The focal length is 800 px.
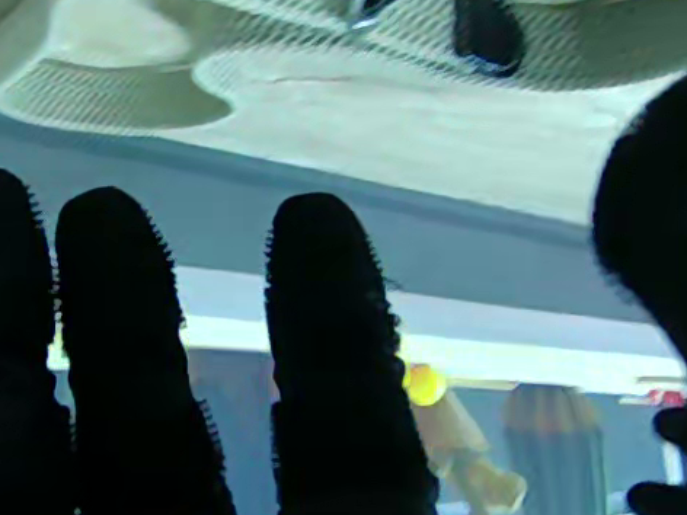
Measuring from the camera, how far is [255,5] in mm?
224

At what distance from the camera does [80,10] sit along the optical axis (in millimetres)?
304

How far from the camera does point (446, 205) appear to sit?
683 mm

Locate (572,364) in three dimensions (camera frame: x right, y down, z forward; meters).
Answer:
(0.190, 0.092, 0.750)

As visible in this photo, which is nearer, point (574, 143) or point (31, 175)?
point (31, 175)

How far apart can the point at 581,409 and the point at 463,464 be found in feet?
0.54

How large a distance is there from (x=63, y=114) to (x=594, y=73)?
0.23 m

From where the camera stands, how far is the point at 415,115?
44.6 centimetres

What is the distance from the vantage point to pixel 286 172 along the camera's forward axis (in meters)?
0.57

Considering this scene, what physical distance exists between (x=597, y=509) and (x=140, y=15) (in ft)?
1.97

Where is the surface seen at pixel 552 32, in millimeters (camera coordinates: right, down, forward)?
(75, -84, 319)

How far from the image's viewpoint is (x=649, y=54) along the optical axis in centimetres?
30.0

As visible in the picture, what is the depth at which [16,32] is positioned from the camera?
11.61 inches

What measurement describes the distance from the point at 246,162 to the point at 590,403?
1.309 feet

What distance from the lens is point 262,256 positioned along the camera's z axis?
545mm

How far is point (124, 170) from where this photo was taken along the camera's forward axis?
0.49 m

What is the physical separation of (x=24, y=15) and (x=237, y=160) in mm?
258

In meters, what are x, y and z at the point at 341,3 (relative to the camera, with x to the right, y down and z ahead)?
(-0.002, -0.073, 0.234)

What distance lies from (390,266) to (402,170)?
81mm
